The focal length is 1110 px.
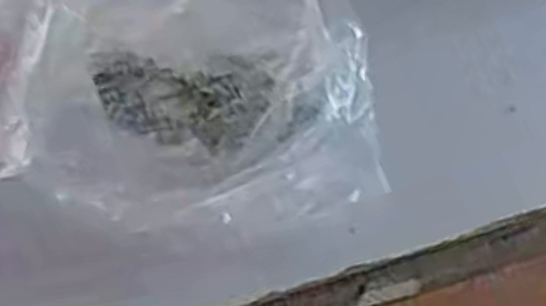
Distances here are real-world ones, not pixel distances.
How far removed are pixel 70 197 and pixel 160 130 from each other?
0.100 metres

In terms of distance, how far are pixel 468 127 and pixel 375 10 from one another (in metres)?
0.162

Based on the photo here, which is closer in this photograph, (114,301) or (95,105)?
(114,301)

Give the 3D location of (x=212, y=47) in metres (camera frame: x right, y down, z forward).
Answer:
(-0.044, -0.076, 0.807)

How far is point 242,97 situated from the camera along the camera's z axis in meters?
0.773

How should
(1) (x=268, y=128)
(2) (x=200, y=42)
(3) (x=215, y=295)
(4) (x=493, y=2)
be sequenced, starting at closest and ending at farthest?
1. (3) (x=215, y=295)
2. (1) (x=268, y=128)
3. (2) (x=200, y=42)
4. (4) (x=493, y=2)

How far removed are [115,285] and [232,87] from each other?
0.592 ft

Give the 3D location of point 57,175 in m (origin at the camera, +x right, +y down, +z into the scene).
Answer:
(-0.135, 0.014, 0.704)

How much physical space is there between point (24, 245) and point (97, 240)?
4.7cm

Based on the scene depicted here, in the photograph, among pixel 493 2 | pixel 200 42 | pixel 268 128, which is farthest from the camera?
pixel 493 2

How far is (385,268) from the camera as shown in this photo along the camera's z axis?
2.192 feet

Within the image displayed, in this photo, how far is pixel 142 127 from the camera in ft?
2.553

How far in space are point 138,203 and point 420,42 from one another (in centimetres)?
41.1

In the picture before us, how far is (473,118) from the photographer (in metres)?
1.059

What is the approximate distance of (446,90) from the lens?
1036mm

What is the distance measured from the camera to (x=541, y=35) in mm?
1008

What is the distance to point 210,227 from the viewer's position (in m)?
0.667

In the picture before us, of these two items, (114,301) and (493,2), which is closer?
(114,301)

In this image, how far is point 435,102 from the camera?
104.3cm

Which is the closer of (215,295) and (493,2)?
(215,295)

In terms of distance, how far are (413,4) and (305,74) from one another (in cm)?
28.9

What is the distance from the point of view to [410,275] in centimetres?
67.8

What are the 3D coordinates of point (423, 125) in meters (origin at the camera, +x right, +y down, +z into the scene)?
(0.143, -0.026, 1.055)
